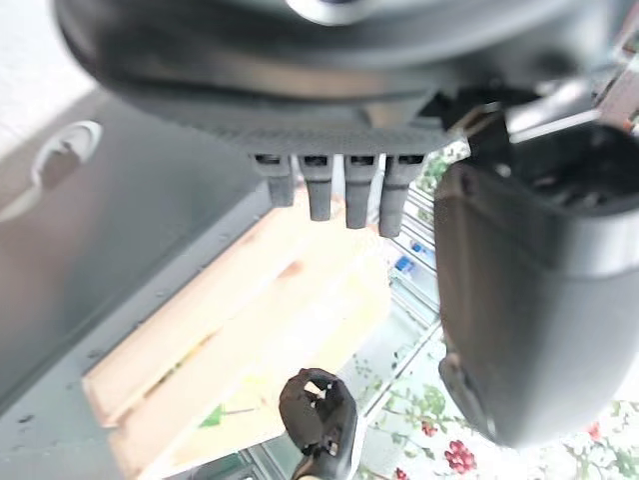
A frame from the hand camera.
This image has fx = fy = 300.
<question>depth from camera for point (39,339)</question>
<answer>32.1 cm.</answer>
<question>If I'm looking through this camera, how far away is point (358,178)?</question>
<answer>11.1 cm.</answer>
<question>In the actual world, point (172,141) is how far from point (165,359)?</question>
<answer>28.0 cm.</answer>
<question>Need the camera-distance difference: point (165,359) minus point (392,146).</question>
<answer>25.5 cm.</answer>
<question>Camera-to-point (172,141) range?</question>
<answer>41.7 cm.</answer>
